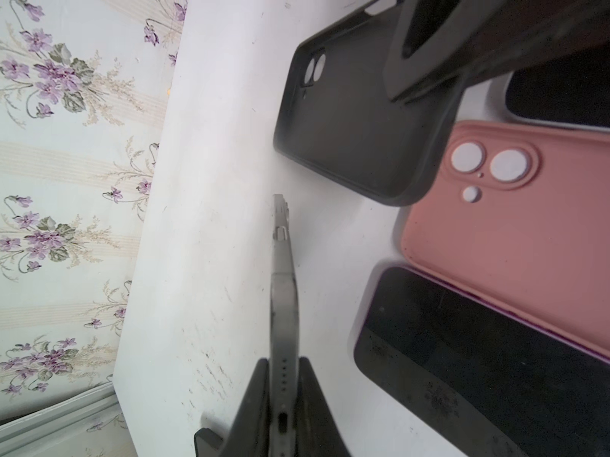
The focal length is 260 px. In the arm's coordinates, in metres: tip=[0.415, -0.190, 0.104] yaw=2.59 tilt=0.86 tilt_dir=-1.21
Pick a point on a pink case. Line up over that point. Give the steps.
Pink case: pixel (549, 248)
Spot straight below the gripper: (381, 312)
Gap right in the image ≈ 0.074 m
Gap up in the image ≈ 0.040 m
Image right, in the arm's axes = (cos(yaw), sin(yaw)) = (cos(2.59), sin(2.59)) = (-0.852, 0.524)
Image up, in the arm's axes = (-sin(yaw), cos(yaw)) = (-0.524, -0.852)
Move = gap right · image right + gap up · image up = 0.074 · (-0.852, 0.524) + 0.040 · (-0.524, -0.852) = (-0.084, 0.005) m
Goal = tip + move = (0.415, -0.190) + (-0.084, 0.005) = (0.331, -0.185) m
Distance to move = √((-0.084)² + 0.005²) = 0.084 m
Lined up already (within 0.02 m)? 0.084 ≥ 0.02, so no
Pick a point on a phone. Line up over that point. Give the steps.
Phone: pixel (514, 394)
Spot straight below the gripper: (381, 312)
Gap right in the image ≈ 0.061 m
Gap up in the image ≈ -0.025 m
Image right, in the arm's axes = (cos(yaw), sin(yaw)) = (cos(2.59), sin(2.59)) = (-0.852, 0.524)
Image up, in the arm's axes = (-sin(yaw), cos(yaw)) = (-0.524, -0.852)
Move = gap right · image right + gap up · image up = 0.061 · (-0.852, 0.524) + (-0.025) · (-0.524, -0.852) = (-0.039, 0.053) m
Goal = tip + move = (0.415, -0.190) + (-0.039, 0.053) = (0.376, -0.137) m
Distance to move = √((-0.039)² + 0.053²) = 0.066 m
Lined up already (within 0.02 m)? 0.066 ≥ 0.02, so no
